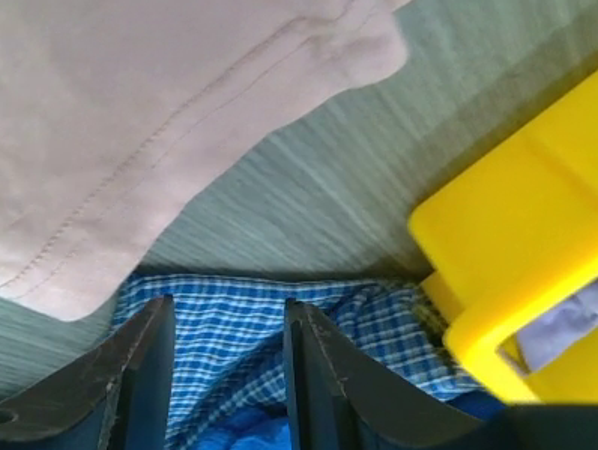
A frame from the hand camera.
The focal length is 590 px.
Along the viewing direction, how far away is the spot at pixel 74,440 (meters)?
0.057 metres.
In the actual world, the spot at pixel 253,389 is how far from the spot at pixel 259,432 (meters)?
0.017 metres.
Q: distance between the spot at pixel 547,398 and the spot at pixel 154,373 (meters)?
0.331 metres.
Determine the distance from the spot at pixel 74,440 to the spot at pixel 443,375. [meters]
0.178 metres.
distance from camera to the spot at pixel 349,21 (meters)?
0.142 metres.
